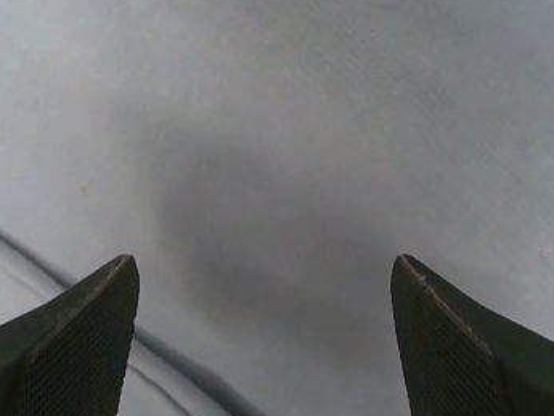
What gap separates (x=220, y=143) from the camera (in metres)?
0.158

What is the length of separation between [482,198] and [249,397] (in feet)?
0.281

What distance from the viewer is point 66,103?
0.164 metres

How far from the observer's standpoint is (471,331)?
97 millimetres

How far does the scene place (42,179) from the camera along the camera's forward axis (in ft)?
0.569

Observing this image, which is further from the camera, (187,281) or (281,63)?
(187,281)

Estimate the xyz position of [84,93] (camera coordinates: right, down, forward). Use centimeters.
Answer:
(-5.0, -3.0, 16.2)

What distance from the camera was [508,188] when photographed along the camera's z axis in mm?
146

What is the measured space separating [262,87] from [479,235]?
63 mm

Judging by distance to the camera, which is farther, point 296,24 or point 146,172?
point 146,172

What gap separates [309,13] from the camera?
5.64 inches

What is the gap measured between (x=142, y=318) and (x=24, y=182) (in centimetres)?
5.1

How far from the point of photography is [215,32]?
5.88 inches

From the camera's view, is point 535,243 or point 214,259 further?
point 214,259

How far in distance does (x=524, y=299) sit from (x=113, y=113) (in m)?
0.113

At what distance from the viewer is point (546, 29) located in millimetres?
134

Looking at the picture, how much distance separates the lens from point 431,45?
0.140 m

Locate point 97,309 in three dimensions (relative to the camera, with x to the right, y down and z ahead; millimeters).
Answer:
(-33, 19, 116)

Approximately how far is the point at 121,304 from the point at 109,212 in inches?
1.74

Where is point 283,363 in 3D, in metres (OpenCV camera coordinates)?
(0.002, 0.043, 0.175)

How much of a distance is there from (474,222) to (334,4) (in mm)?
61
